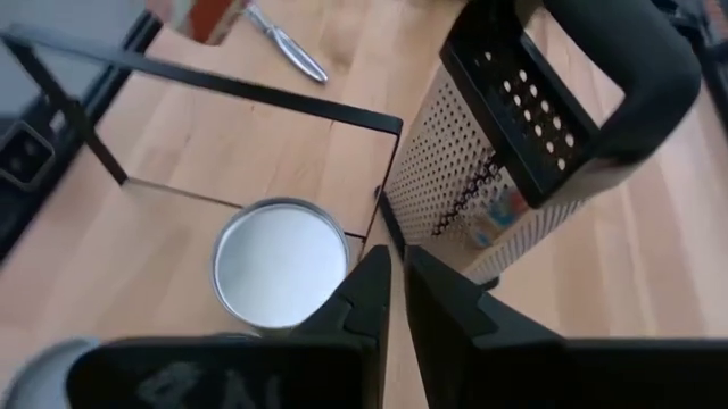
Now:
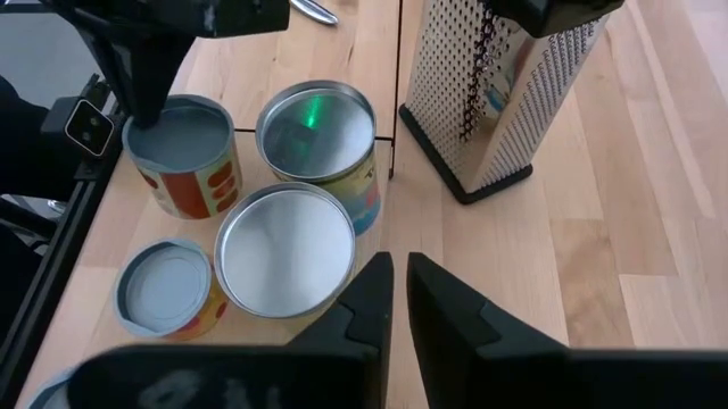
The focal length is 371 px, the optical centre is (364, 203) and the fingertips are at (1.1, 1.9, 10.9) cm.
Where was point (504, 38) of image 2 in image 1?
[499, 189]
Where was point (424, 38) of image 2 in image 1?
[416, 141]
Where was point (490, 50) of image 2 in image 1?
[482, 192]
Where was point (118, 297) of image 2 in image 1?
out of view
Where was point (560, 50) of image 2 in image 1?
[548, 216]
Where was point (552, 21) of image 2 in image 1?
[549, 200]
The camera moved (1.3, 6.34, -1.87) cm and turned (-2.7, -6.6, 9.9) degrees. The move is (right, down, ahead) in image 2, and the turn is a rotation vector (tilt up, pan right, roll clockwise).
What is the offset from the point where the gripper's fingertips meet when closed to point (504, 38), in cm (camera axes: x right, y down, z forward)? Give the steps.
In image 1: (499, 189)
Lens distortion: small
Corrected for the turn = (499, 189) rotated by (2.7, 6.6, -9.9) degrees = (544, 142)
Disparity in y = 142 - 38 = 104 px
Pixels from centre = 142 - 203 = -61 px
Depth = (focal length · move down - pixels from centre · move ahead) / disparity = (371 · 6.34 - (-61) · (-1.87)) / 104 = (2352.14 - 114.07) / 104 = 2238.07 / 104 = 21.5 cm
Right of the camera ≈ 8.2 cm
Down from the camera ≈ -9.7 cm
From the fingertips = (right, down, depth) - fingertips = (8.2, -9.7, 21.5) - (1.1, 1.9, 10.9) = (7.1, -11.6, 10.6) cm
If I closed now, would that point be between the fingertips? no
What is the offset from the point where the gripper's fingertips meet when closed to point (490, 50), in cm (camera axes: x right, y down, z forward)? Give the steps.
In image 1: (482, 192)
Lens distortion: small
Corrected for the turn = (482, 192) rotated by (2.7, 6.6, -9.9) degrees = (526, 149)
Disparity in y = 149 - 50 = 99 px
Pixels from centre = 149 - 203 = -54 px
Depth = (focal length · move down - pixels from centre · move ahead) / disparity = (371 · 6.34 - (-54) · (-1.87)) / 99 = (2352.14 - 100.98) / 99 = 2251.16 / 99 = 22.7 cm
Right of the camera ≈ 7.8 cm
Down from the camera ≈ -9.5 cm
From the fingertips = (right, down, depth) - fingertips = (7.8, -9.5, 22.7) - (1.1, 1.9, 10.9) = (6.7, -11.4, 11.8) cm
If I closed now, would that point be between the fingertips? no
